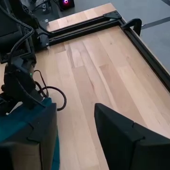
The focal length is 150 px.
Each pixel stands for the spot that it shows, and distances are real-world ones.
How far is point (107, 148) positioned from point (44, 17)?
2342 mm

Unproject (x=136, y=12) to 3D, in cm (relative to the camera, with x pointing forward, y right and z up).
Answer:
(213.7, 66.9, 96.2)

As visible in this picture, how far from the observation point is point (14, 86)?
31.8 cm

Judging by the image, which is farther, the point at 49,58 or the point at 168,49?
the point at 168,49

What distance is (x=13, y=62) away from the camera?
0.976 ft

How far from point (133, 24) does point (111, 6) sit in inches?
7.87

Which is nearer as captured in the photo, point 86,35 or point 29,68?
point 29,68

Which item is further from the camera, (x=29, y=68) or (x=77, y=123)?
(x=77, y=123)

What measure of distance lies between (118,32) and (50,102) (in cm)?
39.0

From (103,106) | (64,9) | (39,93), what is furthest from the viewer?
(64,9)

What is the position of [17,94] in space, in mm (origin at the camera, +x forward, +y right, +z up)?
(340, -157, -23)

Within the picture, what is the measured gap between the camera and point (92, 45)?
2.006 ft

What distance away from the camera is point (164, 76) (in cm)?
47.7

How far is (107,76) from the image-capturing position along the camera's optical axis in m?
0.51

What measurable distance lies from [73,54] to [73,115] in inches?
10.22

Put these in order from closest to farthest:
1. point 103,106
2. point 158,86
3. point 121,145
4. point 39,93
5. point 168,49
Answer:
point 121,145 < point 103,106 < point 39,93 < point 158,86 < point 168,49

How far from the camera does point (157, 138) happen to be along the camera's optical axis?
2.64 inches

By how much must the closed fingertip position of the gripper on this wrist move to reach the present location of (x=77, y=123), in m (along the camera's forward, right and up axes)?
(0.319, -0.016, -0.089)

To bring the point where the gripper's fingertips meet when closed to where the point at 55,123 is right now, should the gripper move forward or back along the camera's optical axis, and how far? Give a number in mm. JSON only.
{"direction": "back", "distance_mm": 24}

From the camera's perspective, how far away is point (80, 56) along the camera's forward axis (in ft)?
1.91

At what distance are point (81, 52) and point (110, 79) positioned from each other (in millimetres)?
170

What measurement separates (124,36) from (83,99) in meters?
0.31

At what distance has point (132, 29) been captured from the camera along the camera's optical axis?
24.51 inches

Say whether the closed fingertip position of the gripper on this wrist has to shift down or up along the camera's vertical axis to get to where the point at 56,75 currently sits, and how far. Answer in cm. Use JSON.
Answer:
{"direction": "up", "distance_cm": 5.3}

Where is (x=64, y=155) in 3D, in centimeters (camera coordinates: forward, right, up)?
(38.2, -5.1, -17.7)

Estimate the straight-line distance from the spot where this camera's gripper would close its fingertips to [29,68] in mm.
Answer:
251

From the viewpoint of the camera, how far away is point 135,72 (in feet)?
1.67
